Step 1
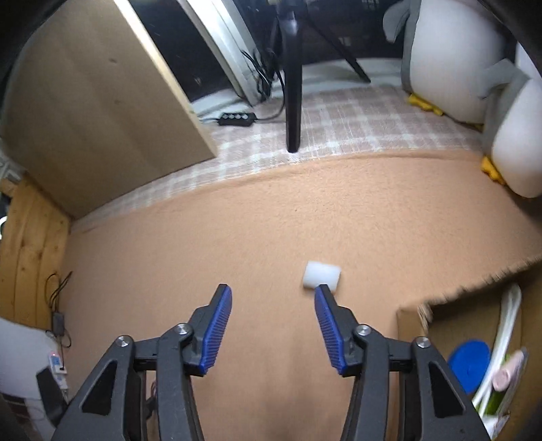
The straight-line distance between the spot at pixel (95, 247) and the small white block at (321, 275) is 45.8 centimetres.
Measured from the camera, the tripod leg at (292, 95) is 18.9 centimetres away.
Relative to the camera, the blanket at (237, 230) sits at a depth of 22.1 centimetres.
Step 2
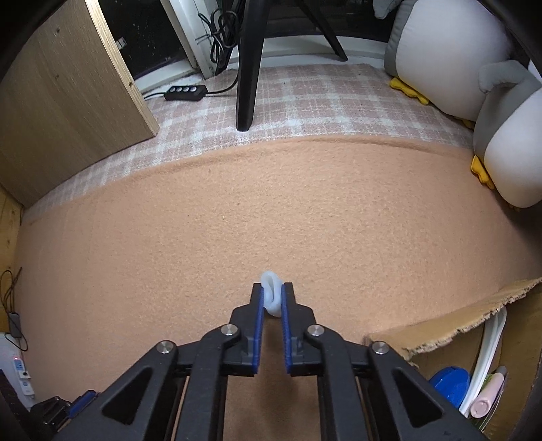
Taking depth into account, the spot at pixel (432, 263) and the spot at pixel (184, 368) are 17.2 centimetres apart.
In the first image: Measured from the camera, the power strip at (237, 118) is 28.2 centimetres away.
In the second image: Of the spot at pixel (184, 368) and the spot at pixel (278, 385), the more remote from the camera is the spot at pixel (278, 385).
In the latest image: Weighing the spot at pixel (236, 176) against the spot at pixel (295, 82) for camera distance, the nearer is the spot at pixel (236, 176).
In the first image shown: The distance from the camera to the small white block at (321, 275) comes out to 16.5 centimetres.
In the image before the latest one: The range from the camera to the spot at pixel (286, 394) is 14.7 centimetres.
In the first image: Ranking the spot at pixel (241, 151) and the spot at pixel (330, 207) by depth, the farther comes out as the spot at pixel (241, 151).
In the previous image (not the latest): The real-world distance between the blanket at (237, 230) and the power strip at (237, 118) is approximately 18.5 centimetres.
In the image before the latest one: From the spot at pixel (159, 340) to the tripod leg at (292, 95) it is 23.9 centimetres.
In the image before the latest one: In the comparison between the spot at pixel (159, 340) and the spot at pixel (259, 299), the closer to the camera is the spot at pixel (159, 340).
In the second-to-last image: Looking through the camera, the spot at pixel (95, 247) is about 33.3 centimetres away.
